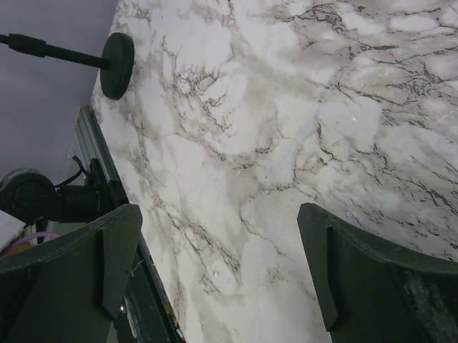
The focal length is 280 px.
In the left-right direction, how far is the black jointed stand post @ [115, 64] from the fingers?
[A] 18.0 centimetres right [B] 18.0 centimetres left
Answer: [B] 18.0 centimetres left
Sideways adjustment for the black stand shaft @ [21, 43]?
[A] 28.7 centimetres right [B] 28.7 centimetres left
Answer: [B] 28.7 centimetres left
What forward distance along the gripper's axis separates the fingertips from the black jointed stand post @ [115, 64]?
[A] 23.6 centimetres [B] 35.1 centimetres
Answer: [B] 35.1 centimetres
